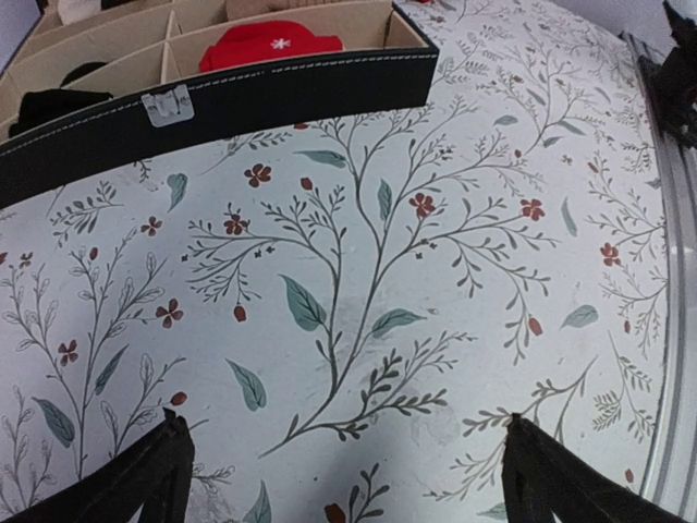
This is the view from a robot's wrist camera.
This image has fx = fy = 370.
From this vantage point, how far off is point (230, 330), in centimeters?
16.4
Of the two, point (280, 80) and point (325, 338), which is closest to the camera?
point (325, 338)
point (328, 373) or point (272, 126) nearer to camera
point (328, 373)
